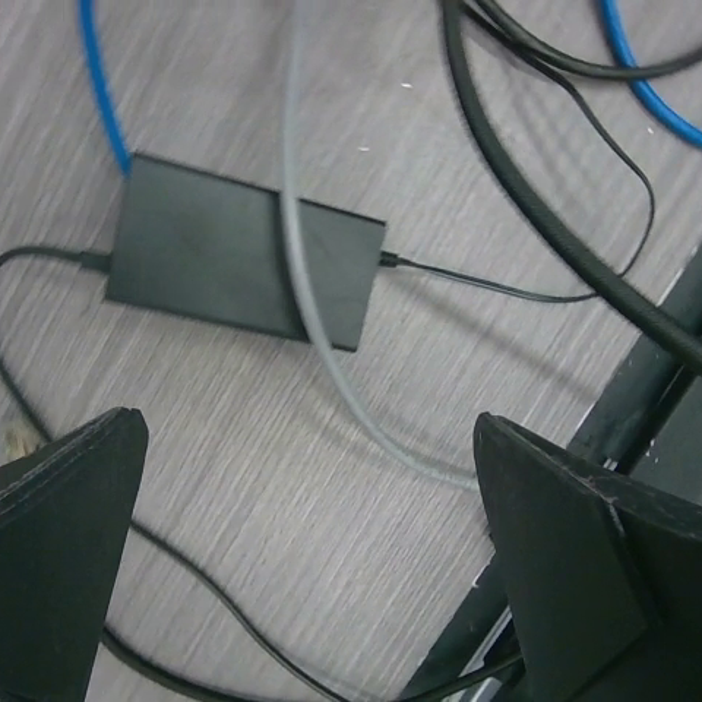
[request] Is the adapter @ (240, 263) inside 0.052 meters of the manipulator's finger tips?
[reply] No
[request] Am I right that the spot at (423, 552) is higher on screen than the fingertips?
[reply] No
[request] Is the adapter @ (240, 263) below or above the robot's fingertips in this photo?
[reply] Above
